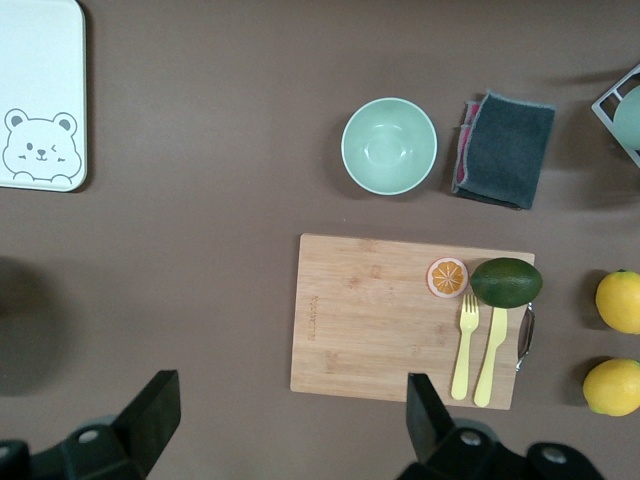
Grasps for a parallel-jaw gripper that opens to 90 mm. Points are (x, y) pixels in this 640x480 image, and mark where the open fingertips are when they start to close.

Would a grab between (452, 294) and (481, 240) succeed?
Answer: No

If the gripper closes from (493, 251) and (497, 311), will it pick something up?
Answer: Yes

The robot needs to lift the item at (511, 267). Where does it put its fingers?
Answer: [[500, 251], [503, 311]]

